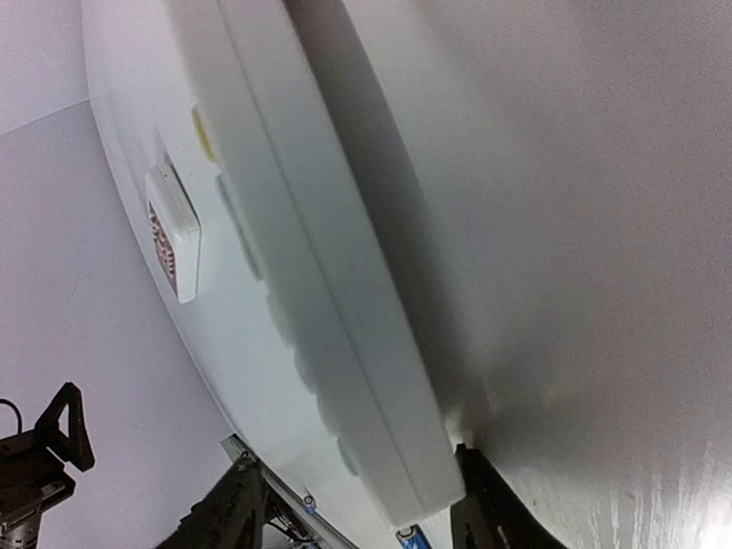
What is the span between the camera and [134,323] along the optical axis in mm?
646

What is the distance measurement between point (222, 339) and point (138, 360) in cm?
46.8

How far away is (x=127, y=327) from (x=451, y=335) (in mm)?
719

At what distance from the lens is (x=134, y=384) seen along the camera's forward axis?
630mm

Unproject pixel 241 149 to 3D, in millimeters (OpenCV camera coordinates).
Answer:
(-20, -22, 64)

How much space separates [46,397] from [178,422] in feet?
0.871

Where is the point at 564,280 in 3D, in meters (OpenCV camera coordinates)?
(0.031, 0.001, 0.053)

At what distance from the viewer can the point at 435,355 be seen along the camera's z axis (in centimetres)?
8.6

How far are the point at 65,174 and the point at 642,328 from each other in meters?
0.845

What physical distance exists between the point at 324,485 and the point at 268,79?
0.893 ft

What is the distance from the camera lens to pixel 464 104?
0.175 ft

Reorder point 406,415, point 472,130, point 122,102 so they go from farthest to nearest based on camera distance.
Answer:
point 122,102
point 406,415
point 472,130

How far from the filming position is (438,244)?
0.233 ft

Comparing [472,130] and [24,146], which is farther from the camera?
[24,146]

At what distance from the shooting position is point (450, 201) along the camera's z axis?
0.211 ft

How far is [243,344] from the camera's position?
0.798ft

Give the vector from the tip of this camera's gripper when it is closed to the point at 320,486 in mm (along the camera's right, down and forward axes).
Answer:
(-28, 110, 177)

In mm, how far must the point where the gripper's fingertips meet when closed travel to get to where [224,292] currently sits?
152

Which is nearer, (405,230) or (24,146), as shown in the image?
(405,230)

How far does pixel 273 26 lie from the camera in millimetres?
63

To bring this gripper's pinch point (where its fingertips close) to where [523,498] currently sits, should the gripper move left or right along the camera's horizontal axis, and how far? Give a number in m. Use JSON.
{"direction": "right", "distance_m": 0.042}

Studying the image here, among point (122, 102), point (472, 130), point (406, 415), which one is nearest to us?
point (472, 130)

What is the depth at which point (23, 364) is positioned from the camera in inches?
20.51

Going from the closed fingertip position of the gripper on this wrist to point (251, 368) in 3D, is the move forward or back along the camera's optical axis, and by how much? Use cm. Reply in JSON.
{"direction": "forward", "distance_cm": 16.3}

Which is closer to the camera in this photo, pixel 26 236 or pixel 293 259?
pixel 293 259

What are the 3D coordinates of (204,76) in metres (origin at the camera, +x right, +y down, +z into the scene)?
(-0.028, -0.036, 0.061)
